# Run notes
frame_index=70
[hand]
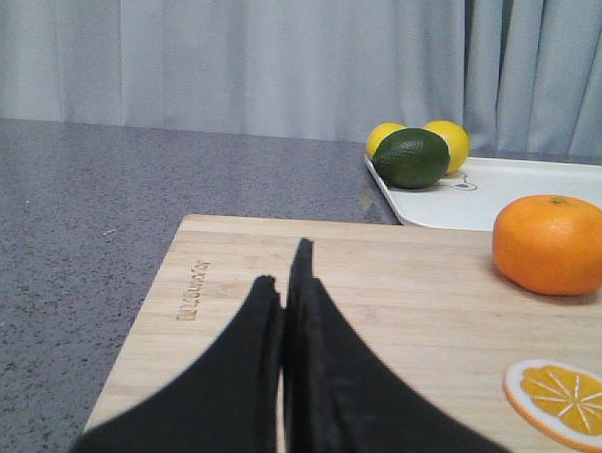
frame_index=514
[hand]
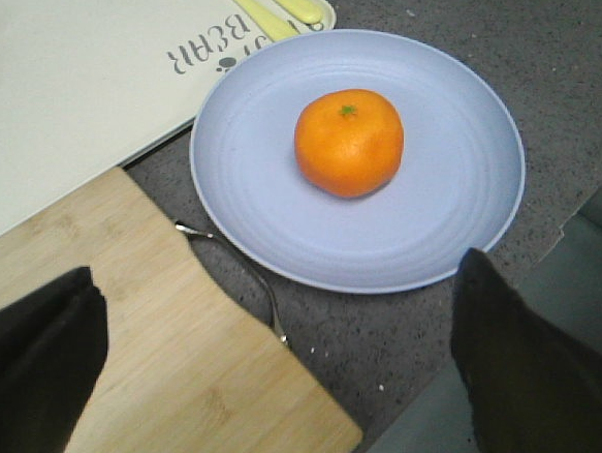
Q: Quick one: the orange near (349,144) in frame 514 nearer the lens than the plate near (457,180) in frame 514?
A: Yes
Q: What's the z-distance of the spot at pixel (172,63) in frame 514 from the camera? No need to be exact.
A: About 16 inches.
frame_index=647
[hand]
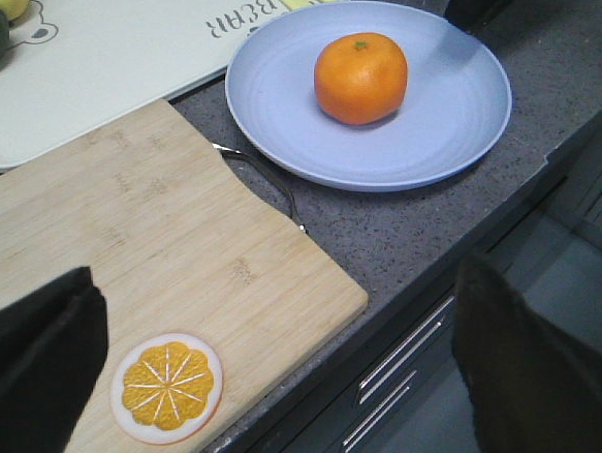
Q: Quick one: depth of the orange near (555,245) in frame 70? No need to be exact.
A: Somewhere near 12 inches.
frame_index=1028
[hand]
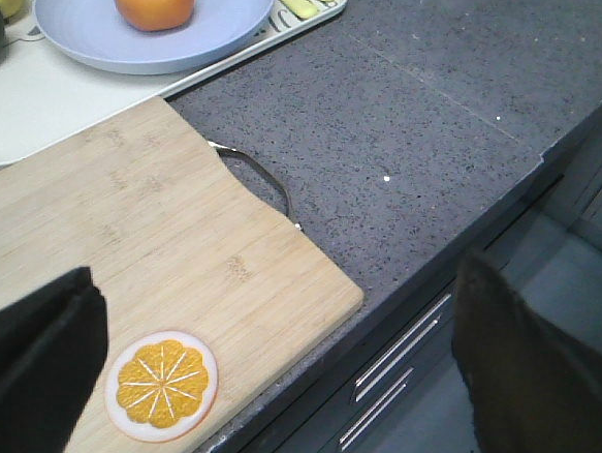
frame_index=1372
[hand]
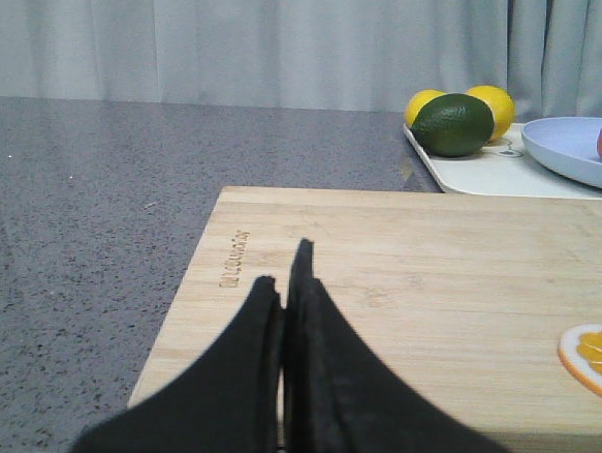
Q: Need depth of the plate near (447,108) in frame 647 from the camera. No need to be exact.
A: Looks like 16 inches.
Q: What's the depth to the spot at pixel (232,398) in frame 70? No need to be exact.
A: Estimated at 3 inches.
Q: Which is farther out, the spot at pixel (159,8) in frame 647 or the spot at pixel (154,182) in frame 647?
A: The farther one is the spot at pixel (159,8) in frame 647.
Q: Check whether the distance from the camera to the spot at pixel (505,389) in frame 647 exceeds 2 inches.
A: Yes
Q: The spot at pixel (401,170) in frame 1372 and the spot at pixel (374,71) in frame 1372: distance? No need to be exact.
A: I get 11 inches.
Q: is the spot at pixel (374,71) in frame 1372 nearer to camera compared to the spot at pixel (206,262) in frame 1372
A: No
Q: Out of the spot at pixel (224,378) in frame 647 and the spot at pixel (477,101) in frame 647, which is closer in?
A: The nearer one is the spot at pixel (224,378) in frame 647.
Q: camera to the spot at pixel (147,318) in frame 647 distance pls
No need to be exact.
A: I'd estimate 12 inches.
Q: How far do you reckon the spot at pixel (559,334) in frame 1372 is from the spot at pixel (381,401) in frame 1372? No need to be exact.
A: It comes to 8 inches.
